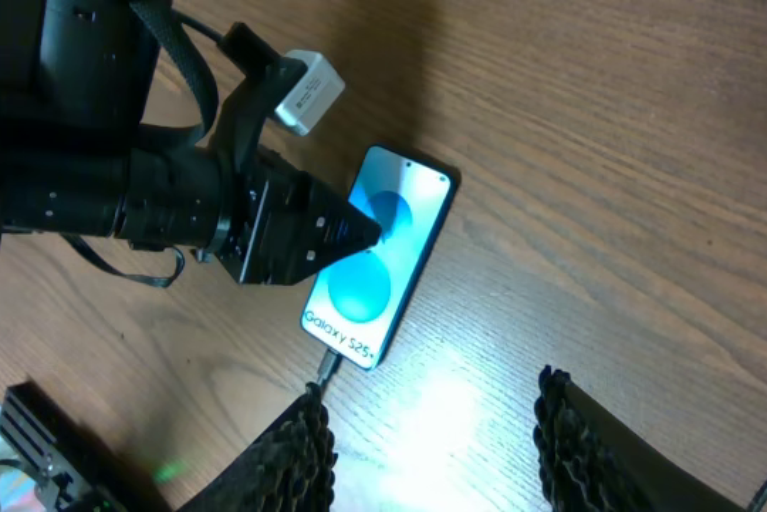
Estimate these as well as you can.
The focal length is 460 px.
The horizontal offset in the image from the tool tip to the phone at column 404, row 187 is 1.1 centimeters left.
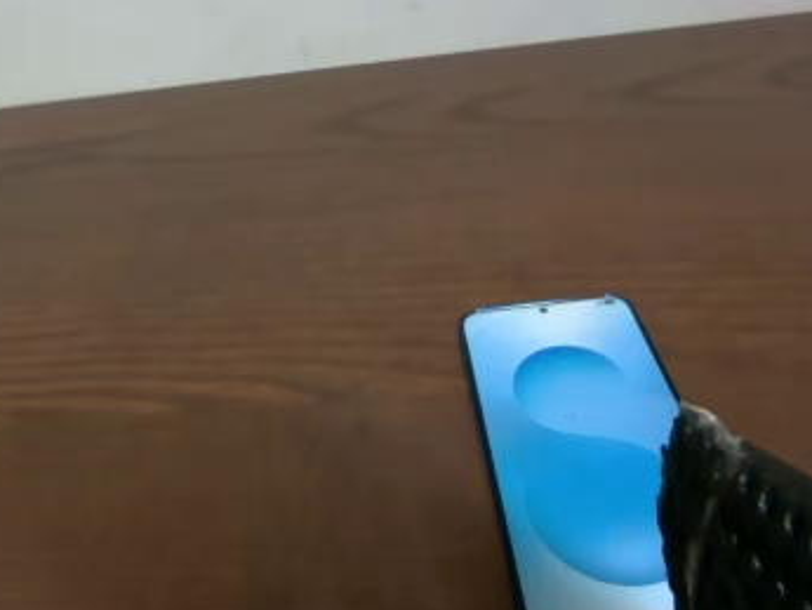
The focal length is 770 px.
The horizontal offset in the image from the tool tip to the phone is 10.1 centimeters right.
